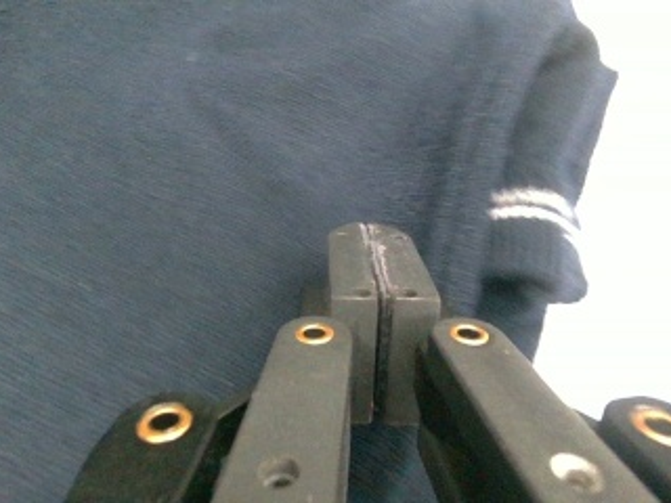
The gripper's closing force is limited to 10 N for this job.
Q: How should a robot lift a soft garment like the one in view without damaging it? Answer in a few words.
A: Pinch a fold and lift gently.
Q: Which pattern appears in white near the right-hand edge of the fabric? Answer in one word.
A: Stripes
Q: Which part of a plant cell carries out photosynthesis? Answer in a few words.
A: The chloroplast
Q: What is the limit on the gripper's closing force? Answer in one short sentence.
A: The closing force is limited to 10 N.
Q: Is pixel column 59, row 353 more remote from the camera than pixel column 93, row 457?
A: yes
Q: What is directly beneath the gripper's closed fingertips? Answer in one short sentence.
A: The closed fingertips are over dark blue fabric.
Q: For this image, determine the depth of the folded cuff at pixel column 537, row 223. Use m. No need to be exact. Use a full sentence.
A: The range from the camera to the folded cuff at pixel column 537, row 223 is 0.11 m.
